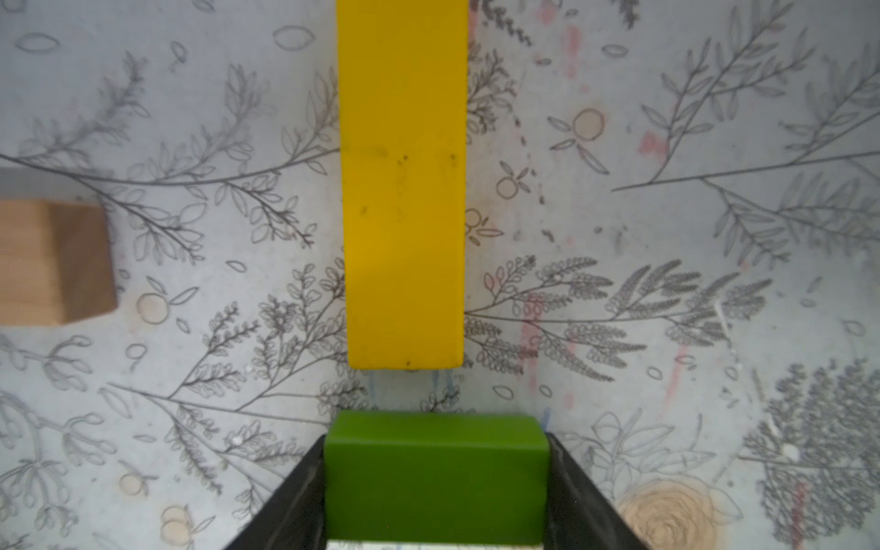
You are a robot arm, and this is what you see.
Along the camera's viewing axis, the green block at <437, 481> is 0.081 m out.
